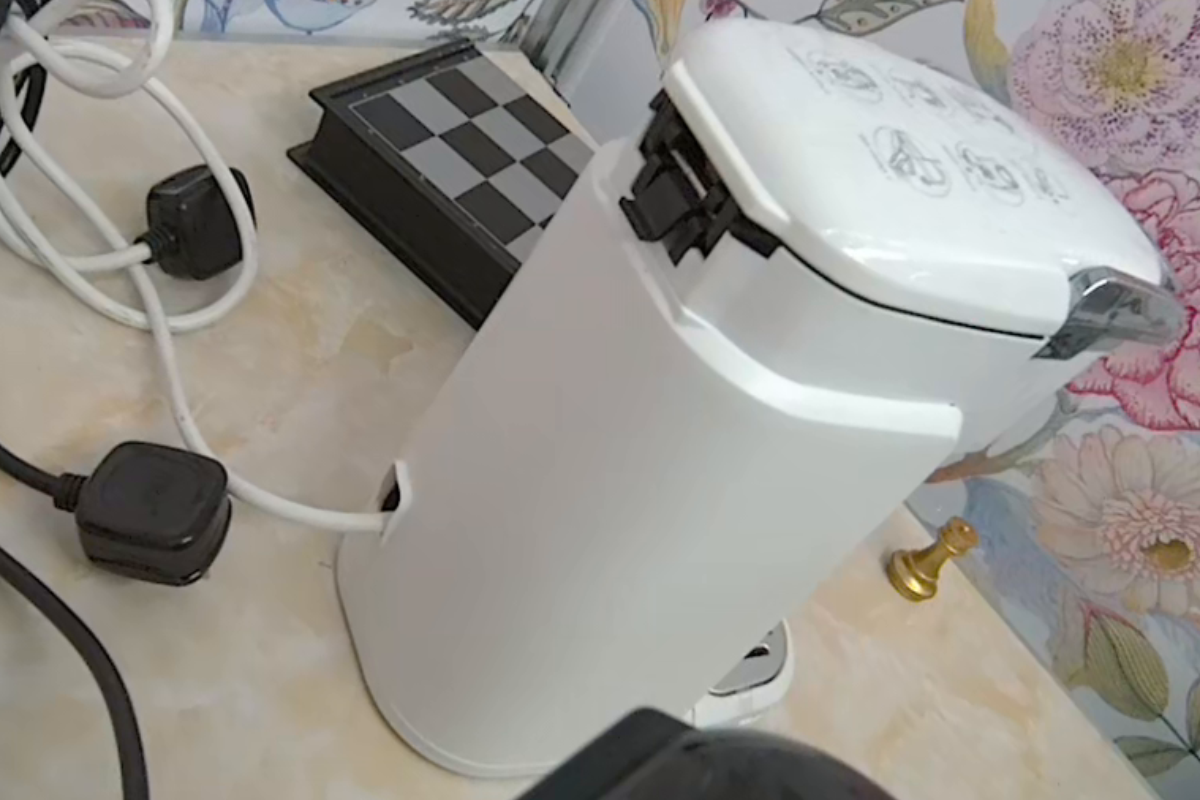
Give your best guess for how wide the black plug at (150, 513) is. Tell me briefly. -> It measures about 4.8 centimeters.
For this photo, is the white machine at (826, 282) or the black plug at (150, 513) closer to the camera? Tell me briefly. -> Going with the white machine.
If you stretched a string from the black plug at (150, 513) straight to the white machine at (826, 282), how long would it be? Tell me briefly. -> ~21.6 centimeters
